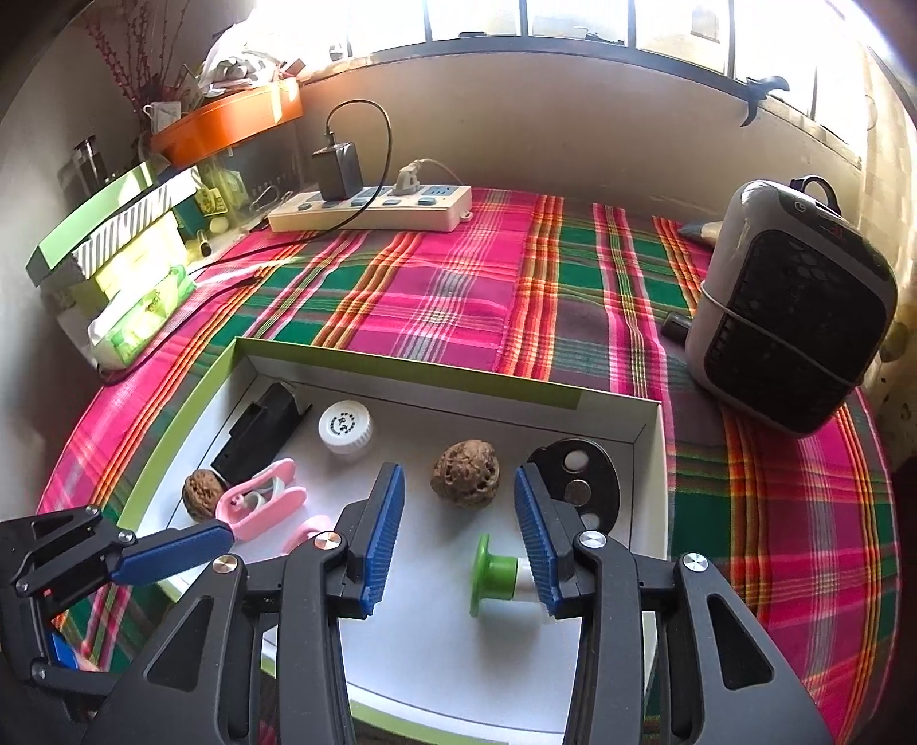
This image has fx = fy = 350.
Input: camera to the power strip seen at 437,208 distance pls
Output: 30.7 cm
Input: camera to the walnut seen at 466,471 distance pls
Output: 13.2 cm
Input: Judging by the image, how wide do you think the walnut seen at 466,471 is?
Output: 2.6 cm
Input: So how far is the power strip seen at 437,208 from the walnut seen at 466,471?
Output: 26.8 cm
